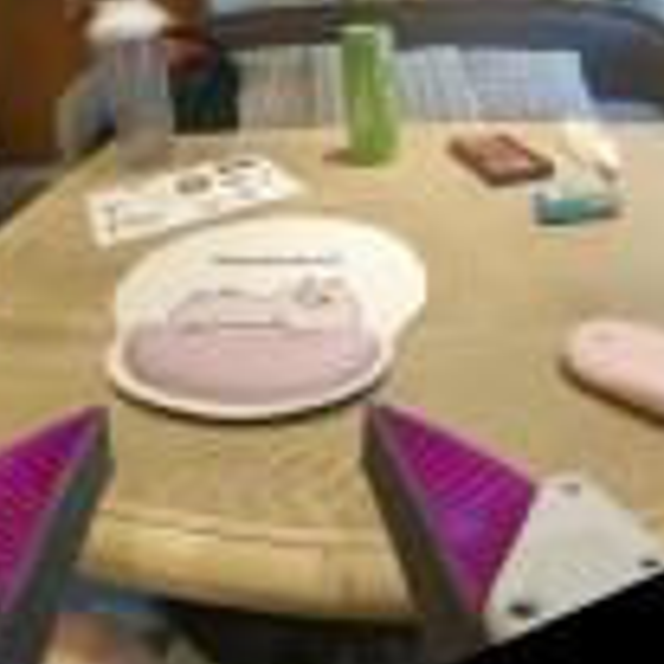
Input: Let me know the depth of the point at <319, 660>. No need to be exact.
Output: Roughly 770 mm.
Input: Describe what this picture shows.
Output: A gripper with purple-faced jaws reaches toward a table holding a mouse pad with a pink animal design, a sheet of stickers, a can, a clear bottle and several other small items.
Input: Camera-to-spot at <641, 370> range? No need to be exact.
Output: Its depth is about 286 mm.
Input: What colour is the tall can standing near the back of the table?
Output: The tall can is green.
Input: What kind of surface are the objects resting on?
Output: They are resting on a light wooden table.
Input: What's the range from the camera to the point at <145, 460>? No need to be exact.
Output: That's 285 mm.
